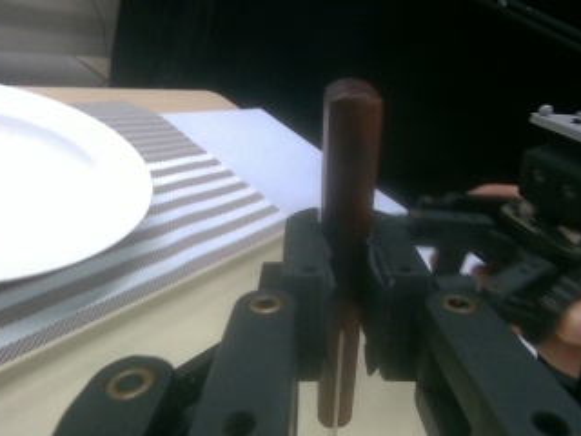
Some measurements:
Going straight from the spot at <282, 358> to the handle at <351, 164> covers 4.3 centimeters.
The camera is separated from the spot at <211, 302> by 27.6 centimeters.
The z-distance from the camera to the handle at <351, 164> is 8.2 centimeters.
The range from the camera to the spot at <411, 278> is 7.1 centimeters.
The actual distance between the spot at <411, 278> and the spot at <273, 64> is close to 119.2 centimeters.
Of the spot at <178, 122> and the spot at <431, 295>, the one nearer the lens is the spot at <431, 295>.
